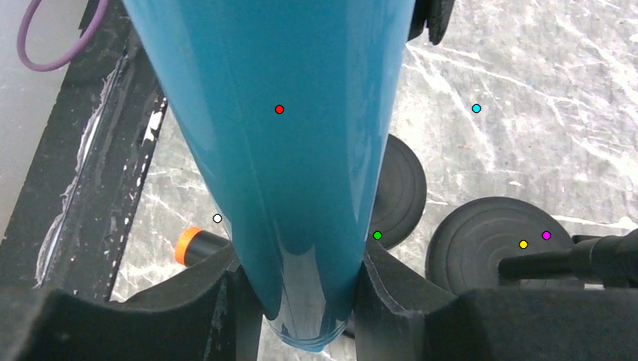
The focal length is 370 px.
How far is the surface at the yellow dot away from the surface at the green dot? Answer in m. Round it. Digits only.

0.11

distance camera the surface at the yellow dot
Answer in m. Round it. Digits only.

0.28

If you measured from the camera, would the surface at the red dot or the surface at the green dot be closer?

surface at the red dot

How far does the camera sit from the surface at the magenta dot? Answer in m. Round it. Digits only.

0.28

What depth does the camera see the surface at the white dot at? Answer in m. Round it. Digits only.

0.33

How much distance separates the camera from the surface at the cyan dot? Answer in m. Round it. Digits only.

0.33

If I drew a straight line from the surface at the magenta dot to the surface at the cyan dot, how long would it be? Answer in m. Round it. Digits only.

0.12

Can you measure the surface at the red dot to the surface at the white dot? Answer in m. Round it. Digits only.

0.29

